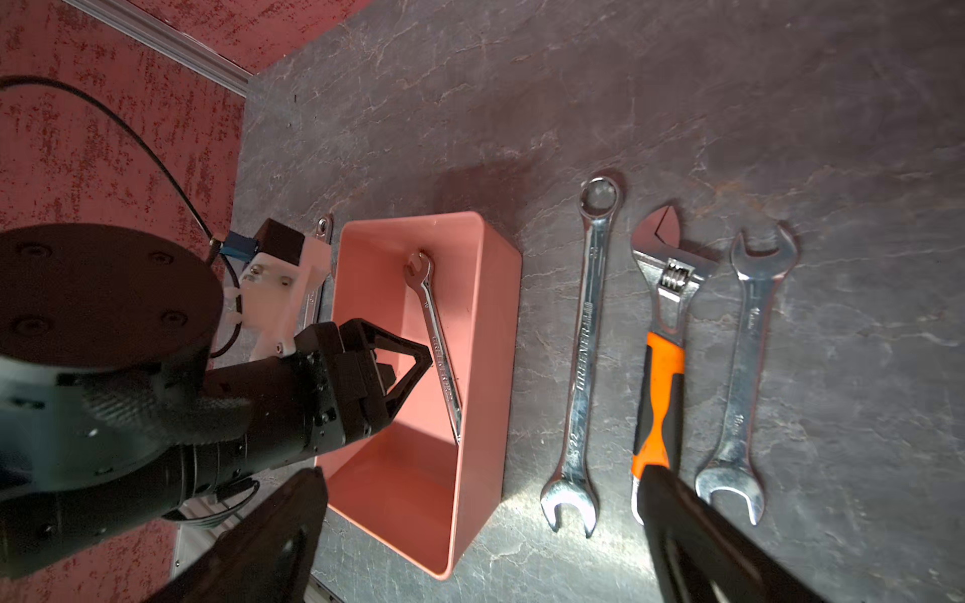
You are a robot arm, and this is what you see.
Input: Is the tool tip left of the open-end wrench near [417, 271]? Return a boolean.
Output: False
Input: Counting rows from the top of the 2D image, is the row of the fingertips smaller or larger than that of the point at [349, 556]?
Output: Smaller
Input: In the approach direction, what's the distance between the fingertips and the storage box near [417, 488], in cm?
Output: About 14.9 cm
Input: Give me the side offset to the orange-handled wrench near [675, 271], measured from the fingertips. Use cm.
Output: Right by 13.6 cm
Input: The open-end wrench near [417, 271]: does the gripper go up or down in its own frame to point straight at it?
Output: Down
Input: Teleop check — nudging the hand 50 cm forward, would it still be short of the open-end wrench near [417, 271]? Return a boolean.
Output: False
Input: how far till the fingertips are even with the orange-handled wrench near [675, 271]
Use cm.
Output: About 15.6 cm
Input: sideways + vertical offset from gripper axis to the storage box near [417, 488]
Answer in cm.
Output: Left by 5.8 cm, down by 20.9 cm
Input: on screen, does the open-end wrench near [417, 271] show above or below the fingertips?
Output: Above
